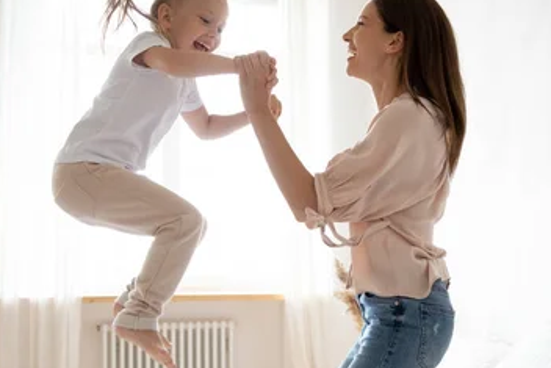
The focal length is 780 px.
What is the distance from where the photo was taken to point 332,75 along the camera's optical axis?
13.8ft

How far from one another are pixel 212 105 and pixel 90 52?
676mm

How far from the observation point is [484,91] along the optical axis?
111 inches

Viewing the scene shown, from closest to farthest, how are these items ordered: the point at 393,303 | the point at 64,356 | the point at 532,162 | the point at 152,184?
the point at 393,303 → the point at 152,184 → the point at 532,162 → the point at 64,356

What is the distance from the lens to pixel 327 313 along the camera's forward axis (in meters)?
4.02

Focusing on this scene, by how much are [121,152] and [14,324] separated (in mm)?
2138

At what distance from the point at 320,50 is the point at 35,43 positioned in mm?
1405

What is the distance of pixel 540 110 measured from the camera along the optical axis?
93.4 inches

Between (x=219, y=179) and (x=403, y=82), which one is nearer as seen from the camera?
(x=403, y=82)

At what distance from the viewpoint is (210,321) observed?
156 inches

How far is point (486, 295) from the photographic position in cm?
275

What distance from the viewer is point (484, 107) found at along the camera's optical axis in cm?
282

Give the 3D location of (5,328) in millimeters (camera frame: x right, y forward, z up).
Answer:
(-1241, 3725, -668)

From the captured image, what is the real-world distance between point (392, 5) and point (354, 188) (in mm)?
464

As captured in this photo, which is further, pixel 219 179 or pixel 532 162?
pixel 219 179

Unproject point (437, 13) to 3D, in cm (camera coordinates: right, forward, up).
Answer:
(36, 172, 38)

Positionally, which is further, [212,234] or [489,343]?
[212,234]

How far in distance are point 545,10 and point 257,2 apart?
233cm

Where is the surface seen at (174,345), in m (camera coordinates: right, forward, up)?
(-0.50, 3.89, -0.80)

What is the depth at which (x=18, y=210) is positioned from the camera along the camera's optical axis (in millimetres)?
3814

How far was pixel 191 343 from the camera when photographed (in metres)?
3.92

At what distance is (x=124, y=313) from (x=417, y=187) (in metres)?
0.73

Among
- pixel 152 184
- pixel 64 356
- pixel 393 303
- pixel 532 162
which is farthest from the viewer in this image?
pixel 64 356
